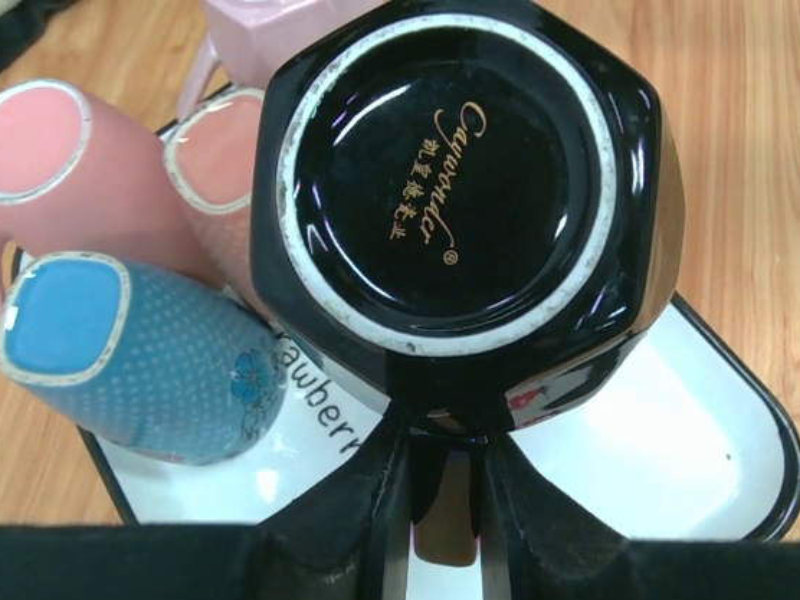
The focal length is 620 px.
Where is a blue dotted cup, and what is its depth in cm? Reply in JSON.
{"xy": [141, 353], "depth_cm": 21.9}
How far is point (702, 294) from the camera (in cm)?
29.6
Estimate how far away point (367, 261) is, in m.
0.09
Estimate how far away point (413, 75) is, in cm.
8.6
